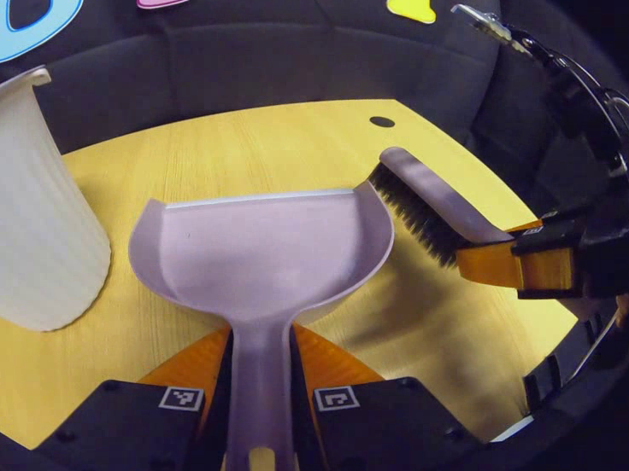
(1) Say which is nearer to the lens: point (451, 285) or point (98, 171).
Solution: point (451, 285)
(2) point (299, 80) or point (349, 236) nearer to camera
Solution: point (349, 236)
(3) How far is point (471, 340) from me, looking through this camera in mm?
Solution: 188
(4) Camera distance of point (370, 205) in mm?
Solution: 196
(5) What depth would a depth sensor at the camera report for point (332, 303) in mm?
Solution: 135
(6) What's the straight distance from point (349, 236) over to point (370, 205) in mm?
Solution: 31
(7) Give the 3D distance separating point (299, 80) and point (471, 340). Answer in mm.
Solution: 456
(8) Please determine how far apart point (98, 171) and point (451, 285) are. Answer in mm.
Solution: 432
